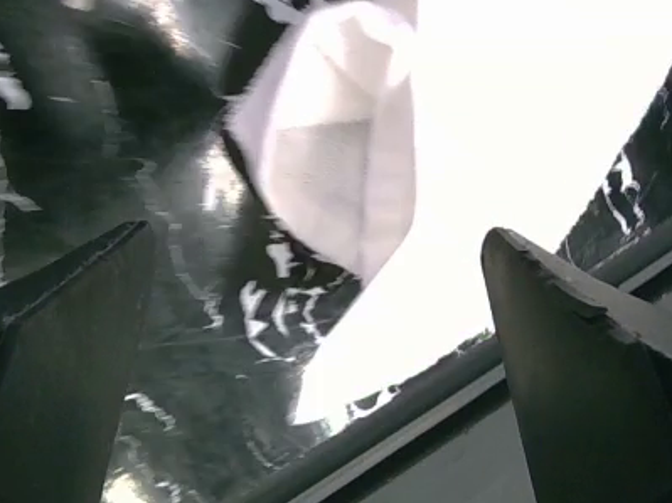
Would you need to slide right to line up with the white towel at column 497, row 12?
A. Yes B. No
A. Yes

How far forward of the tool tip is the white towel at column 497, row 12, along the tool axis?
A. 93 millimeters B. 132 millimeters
A. 93 millimeters

